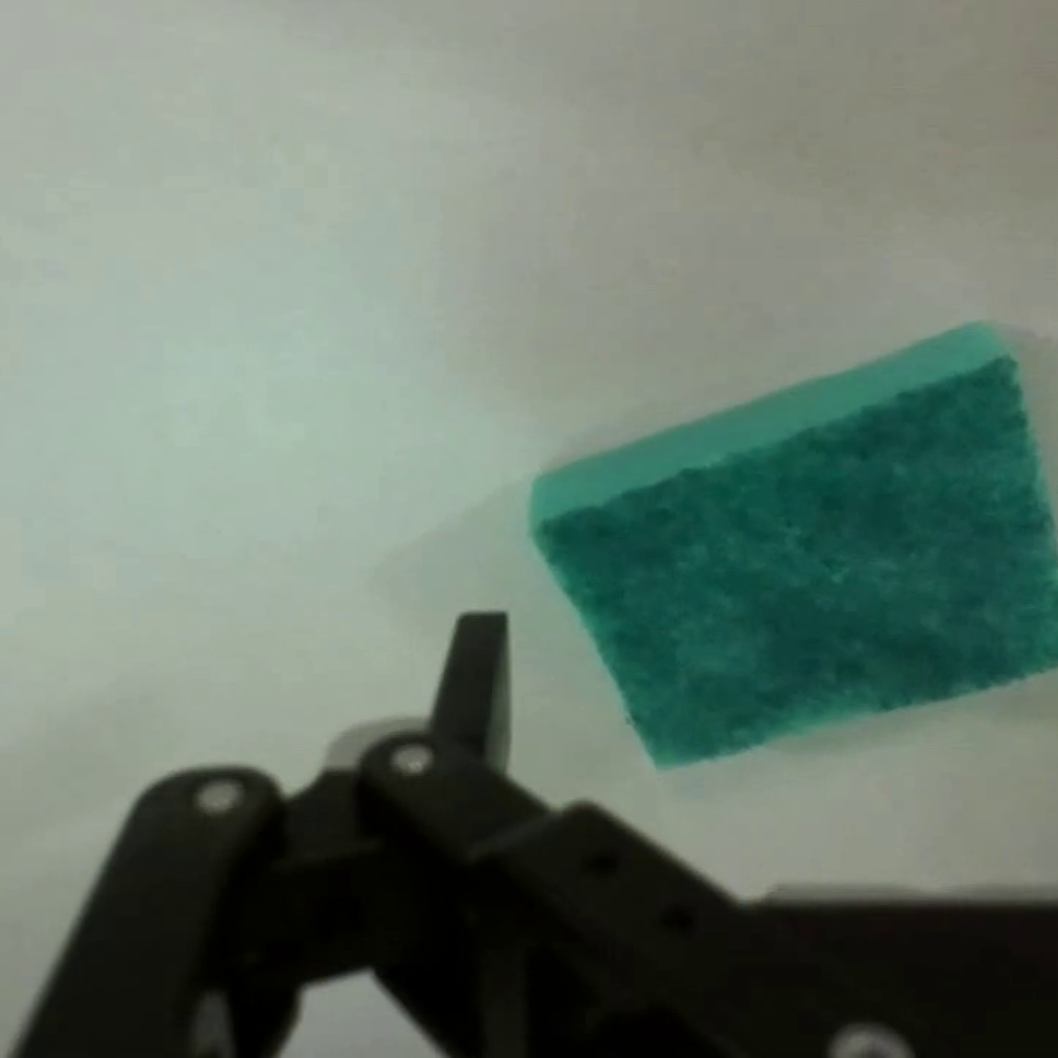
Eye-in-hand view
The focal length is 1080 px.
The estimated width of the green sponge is 3.2 in.
